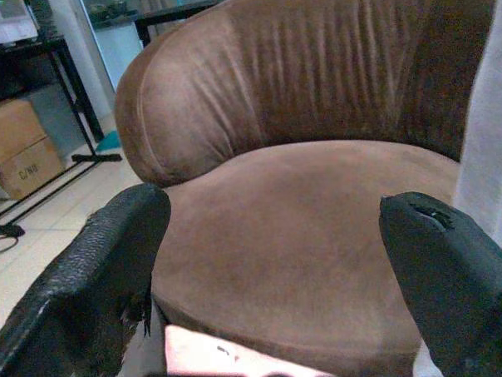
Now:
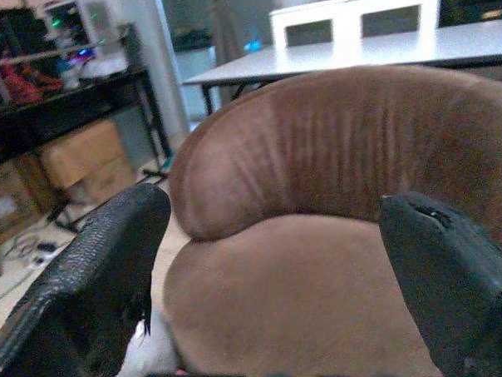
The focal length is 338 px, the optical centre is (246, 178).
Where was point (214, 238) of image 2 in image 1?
[180, 180]
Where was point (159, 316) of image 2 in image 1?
hidden
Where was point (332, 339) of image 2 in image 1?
[361, 240]
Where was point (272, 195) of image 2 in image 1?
[242, 125]
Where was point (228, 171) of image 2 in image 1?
[190, 96]
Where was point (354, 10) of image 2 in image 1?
out of view
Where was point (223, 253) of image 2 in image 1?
[198, 189]
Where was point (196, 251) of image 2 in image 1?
hidden
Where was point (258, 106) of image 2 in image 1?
[215, 21]
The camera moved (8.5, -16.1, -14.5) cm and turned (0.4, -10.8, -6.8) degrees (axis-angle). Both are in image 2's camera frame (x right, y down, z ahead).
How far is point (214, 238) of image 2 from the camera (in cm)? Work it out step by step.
Match in image 1: (180, 180)
Lens distortion: small
Without the rotation = (180, 180) rotated by (-0.4, 10.8, 6.8) degrees = (244, 178)
Shift in y = 178 − 238 = -60 px
Pixels from centre = 178 − 178 = 0 px
Depth = (focal length × move down − pixels from centre × move ahead) / shift = (338 × (-16.1) − 0 × (-14.5)) / (-60) = (-5441.8 − 0) / (-60) = -5441.8 / (-60) = 90.7 cm
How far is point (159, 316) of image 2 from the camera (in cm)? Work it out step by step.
Match in image 1: hidden, so can't triangulate
Estimated depth ≈ 75.6 cm
